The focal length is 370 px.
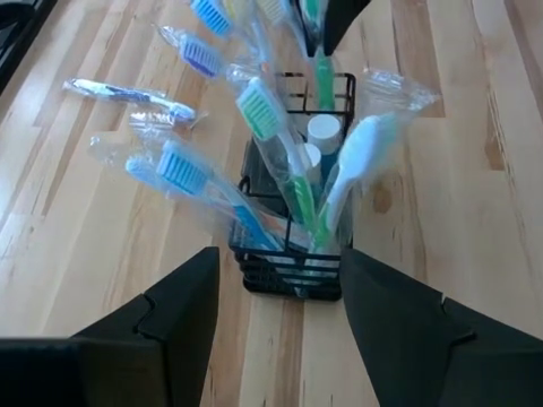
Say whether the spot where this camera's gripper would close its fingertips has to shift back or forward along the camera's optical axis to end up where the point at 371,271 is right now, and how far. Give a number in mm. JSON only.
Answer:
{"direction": "back", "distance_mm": 22}

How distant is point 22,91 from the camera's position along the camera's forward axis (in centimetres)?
45.7

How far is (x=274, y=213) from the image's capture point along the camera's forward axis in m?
0.245

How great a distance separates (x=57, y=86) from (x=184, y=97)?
0.588 feet

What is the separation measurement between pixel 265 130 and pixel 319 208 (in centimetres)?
6.5

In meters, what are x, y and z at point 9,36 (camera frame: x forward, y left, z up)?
(0.491, 0.371, 0.237)

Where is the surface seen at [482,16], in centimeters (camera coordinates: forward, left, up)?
(46.0, -25.5, 22.7)

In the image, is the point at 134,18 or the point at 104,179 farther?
the point at 134,18

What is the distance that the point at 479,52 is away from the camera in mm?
431

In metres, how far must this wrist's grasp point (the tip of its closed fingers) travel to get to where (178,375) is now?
0.050

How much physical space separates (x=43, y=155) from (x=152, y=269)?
0.206 meters

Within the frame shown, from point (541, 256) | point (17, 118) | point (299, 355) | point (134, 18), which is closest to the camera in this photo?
point (299, 355)

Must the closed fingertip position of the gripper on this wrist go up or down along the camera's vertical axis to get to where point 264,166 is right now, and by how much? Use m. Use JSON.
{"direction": "up", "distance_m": 0.046}

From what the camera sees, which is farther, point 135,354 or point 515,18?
point 515,18

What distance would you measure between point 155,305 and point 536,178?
1.264 feet

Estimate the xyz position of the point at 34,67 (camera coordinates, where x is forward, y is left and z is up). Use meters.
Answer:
(0.477, 0.324, 0.187)

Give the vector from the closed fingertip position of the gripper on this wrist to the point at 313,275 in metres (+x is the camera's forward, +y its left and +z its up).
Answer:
(0.154, -0.027, -0.031)

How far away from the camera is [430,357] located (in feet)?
0.211

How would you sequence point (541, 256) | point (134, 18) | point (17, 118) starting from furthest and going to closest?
point (134, 18), point (17, 118), point (541, 256)

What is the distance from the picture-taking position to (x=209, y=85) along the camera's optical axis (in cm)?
43.5

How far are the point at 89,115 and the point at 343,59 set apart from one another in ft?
1.018

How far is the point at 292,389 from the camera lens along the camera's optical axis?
271 millimetres

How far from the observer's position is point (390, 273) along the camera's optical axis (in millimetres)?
88

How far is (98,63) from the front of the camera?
469 millimetres

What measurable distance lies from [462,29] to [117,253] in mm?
466

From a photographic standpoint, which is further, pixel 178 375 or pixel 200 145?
pixel 200 145

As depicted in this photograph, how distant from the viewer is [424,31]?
0.456 metres
